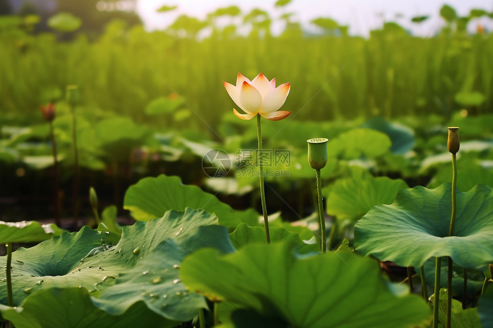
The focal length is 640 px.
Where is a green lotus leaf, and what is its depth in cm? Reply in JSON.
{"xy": [304, 287], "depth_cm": 112.7}
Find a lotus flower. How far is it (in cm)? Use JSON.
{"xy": [258, 97], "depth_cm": 153.2}
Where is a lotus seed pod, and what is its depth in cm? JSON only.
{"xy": [317, 152], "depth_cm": 147.1}
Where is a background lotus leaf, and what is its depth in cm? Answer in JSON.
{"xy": [178, 200], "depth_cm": 182.1}
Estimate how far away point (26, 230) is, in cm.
142.0
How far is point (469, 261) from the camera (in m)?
1.277
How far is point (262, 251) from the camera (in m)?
1.096
